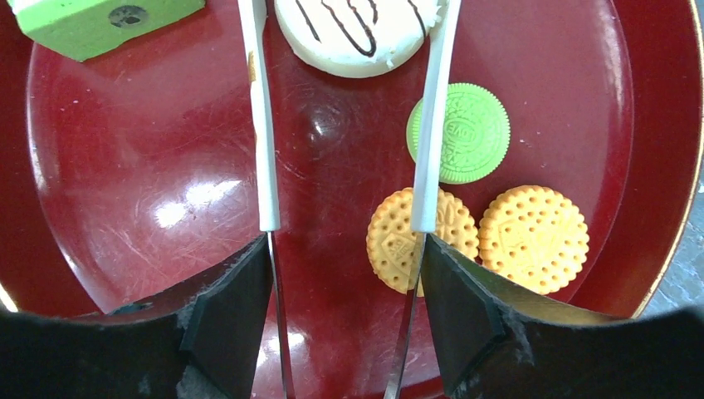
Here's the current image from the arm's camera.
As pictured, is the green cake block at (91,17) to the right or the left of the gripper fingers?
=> left
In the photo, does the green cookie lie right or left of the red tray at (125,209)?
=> right
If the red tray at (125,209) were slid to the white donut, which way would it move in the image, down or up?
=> up
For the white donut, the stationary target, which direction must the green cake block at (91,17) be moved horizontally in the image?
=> right
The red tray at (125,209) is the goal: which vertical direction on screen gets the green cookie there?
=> down
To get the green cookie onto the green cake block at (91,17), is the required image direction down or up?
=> up
